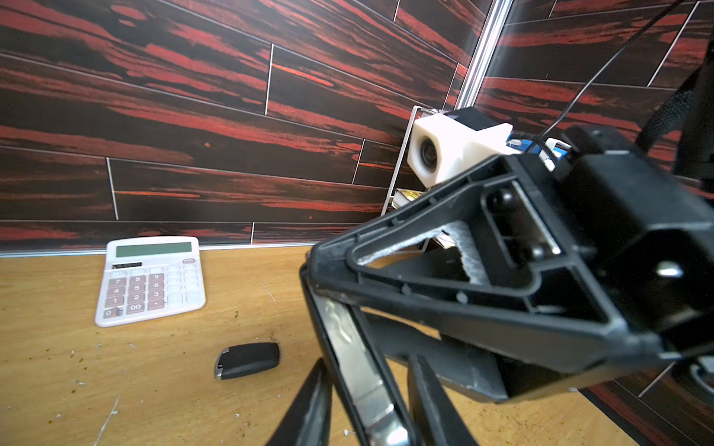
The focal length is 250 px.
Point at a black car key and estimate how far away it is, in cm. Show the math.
Pixel: (244, 359)
Endpoints: (243, 344), (249, 374)
Size in the image = sqrt((249 - 243)^2 + (374 - 344)^2) = 31 px
Actual size ≈ 3.8 cm
Distance = focal length * actual size / size in the image = 250 * 3.8 / 31 = 30.6 cm
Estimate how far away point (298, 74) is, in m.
0.481
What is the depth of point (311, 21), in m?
0.453
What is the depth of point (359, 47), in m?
0.514
